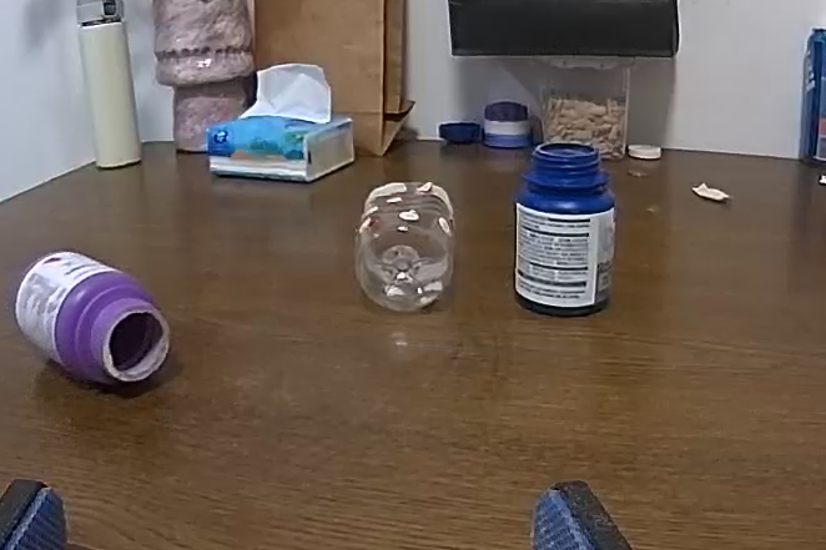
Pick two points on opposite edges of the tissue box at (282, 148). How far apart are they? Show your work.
Physical size ≈ 16.4 cm
Opposite edges: (207, 146), (353, 150)
Size in the image = √((353 − 207)² + (150 − 146)²) = 146 px
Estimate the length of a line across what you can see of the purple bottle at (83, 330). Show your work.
Physical size ≈ 6.2 cm
Opposite edges: (58, 362), (128, 276)
Size in the image = √((128 − 58)² + (362 − 276)²) = 111 px
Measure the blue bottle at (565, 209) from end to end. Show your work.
Physical size ≈ 10.5 cm
Opposite edges: (563, 315), (567, 144)
Size in the image = √((567 − 563)² + (315 − 144)²) = 171 px
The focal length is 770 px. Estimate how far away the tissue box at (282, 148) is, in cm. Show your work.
Distance = focal length × physical size / size in the image = 770 × 16.4 / 146 = 86.5 cm
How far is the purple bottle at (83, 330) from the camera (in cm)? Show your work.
Distance = focal length × physical size / size in the image = 770 × 6.2 / 111 = 43.0 cm
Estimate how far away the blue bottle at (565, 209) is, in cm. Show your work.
Distance = focal length × physical size / size in the image = 770 × 10.5 / 171 = 47.3 cm
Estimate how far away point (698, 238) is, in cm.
57.0
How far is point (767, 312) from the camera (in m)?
0.435
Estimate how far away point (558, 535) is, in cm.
10.3
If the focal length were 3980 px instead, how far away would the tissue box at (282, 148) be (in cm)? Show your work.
Distance = focal length × physical size / size in the image = 3980 × 16.4 / 146 = 447.1 cm
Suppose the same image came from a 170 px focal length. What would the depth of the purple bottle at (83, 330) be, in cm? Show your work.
Distance = focal length × physical size / size in the image = 170 × 6.2 / 111 = 9.5 cm
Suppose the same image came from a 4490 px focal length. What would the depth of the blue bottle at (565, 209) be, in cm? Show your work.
Distance = focal length × physical size / size in the image = 4490 × 10.5 / 171 = 275.7 cm
